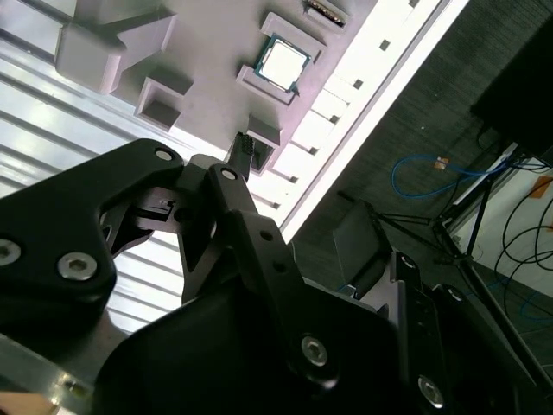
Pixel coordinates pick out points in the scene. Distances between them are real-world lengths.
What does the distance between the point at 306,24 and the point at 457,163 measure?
1.223 meters

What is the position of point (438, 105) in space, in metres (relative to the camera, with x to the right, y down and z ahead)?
(0.570, -0.349, 1.189)

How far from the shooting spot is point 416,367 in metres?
0.074

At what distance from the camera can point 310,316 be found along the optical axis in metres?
0.073

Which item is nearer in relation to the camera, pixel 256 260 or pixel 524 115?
pixel 256 260

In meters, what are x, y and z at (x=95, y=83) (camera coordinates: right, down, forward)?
(-0.098, -0.066, 0.184)

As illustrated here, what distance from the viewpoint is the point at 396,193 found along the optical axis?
4.556 feet

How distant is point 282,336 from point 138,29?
225mm

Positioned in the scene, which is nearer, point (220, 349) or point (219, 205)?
point (220, 349)

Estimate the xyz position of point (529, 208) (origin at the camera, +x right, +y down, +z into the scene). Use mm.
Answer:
(945, 15, 1260)

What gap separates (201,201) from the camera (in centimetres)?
11.0

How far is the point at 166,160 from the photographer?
10.6cm

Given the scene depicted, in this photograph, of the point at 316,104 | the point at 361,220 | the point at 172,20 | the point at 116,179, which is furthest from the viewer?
the point at 316,104

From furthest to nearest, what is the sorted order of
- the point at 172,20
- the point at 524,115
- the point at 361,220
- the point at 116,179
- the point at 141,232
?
the point at 524,115
the point at 172,20
the point at 361,220
the point at 141,232
the point at 116,179

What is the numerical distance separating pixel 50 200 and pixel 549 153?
3.760ft

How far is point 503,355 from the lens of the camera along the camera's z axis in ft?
0.323

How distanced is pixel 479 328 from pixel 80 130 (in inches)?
14.97

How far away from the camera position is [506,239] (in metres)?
1.343

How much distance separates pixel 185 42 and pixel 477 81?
1.166 metres

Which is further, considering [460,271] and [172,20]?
[460,271]

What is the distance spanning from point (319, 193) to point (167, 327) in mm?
339

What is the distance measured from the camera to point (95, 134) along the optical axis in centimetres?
35.5

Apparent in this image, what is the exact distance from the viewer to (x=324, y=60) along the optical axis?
1.005 ft
